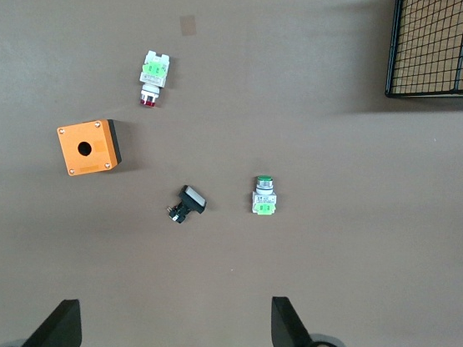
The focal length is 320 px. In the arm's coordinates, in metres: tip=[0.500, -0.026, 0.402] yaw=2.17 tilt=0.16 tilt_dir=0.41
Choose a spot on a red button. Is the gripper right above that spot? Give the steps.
Red button: pixel (152, 77)
Going straight down, the gripper lands at: (199, 159)
Error right in the picture ~ -0.072 m
Error up in the picture ~ 0.135 m
Picture right, in the arm's axes = (cos(yaw), sin(yaw)) = (cos(2.17), sin(2.17)) = (-0.564, 0.826)
Picture up, in the arm's axes = (-sin(yaw), cos(yaw)) = (-0.826, -0.564)
Move = error right * picture right + error up * picture up = -0.072 * (-0.564, 0.826) + 0.135 * (-0.826, -0.564) = (-0.071, -0.136) m
Target = tip + move = (0.500, -0.026) + (-0.071, -0.136) = (0.429, -0.162) m
Distance to move = sqrt((-0.071)**2 + (-0.136)**2) = 0.153 m
Lined up (within 0.02 m)? 0.153 >= 0.02, so no
